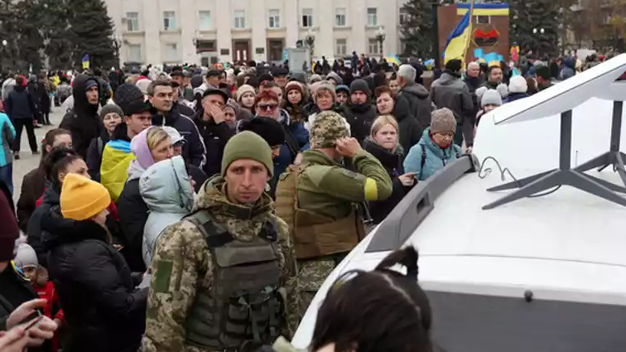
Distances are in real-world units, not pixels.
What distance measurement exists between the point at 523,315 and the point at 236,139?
1449 mm

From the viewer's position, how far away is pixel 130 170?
15.5ft

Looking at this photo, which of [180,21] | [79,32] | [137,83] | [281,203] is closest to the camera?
[281,203]

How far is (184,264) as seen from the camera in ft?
9.13

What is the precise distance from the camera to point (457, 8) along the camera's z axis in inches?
758

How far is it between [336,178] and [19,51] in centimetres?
6117

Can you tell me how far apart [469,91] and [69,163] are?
7630 mm

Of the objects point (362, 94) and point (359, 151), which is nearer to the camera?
point (359, 151)

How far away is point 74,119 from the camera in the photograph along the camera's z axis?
803 cm

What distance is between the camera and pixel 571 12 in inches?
2705

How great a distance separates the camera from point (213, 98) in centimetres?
677

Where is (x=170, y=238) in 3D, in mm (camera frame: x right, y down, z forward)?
(-582, 253, 2809)

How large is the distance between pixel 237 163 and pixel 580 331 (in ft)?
4.98

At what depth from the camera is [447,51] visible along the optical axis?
15.2m

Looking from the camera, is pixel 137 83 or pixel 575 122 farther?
pixel 137 83

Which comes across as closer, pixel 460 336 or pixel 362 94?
pixel 460 336

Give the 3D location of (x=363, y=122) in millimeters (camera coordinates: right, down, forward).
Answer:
(603, -637, 8042)

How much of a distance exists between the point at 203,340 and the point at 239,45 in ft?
229

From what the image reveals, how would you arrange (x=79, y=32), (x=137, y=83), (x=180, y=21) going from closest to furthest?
1. (x=137, y=83)
2. (x=79, y=32)
3. (x=180, y=21)

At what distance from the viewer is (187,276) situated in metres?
2.79

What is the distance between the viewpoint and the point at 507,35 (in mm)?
21328

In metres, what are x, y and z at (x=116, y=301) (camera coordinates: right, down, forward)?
(-0.98, 0.62, 3.45)

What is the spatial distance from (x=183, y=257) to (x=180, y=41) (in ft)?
229
